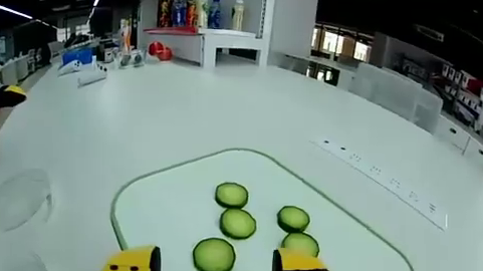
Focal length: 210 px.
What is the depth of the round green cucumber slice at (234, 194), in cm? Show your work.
True size ≈ 3.2 cm
Opposite edges: (215, 194), (247, 194)
Size in the image = 247 − 215 = 32 px
Depth = focal length × true size / size in the image = 210 × 3.2 / 32 = 21.0 cm
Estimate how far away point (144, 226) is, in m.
0.17
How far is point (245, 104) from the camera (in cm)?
46.3
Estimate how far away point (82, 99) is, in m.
0.45
